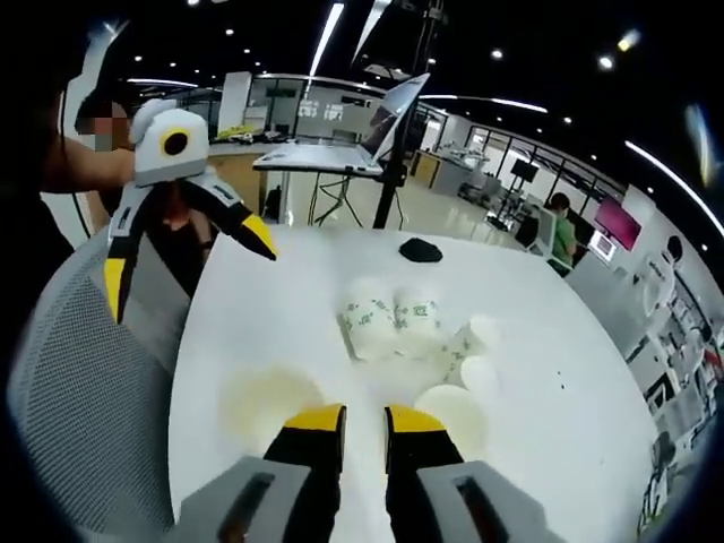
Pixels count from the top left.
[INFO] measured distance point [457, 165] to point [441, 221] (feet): 6
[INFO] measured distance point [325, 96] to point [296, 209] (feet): 15
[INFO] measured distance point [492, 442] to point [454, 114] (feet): 22
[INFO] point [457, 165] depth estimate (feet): 13
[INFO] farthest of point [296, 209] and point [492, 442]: point [296, 209]
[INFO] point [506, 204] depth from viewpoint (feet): 13
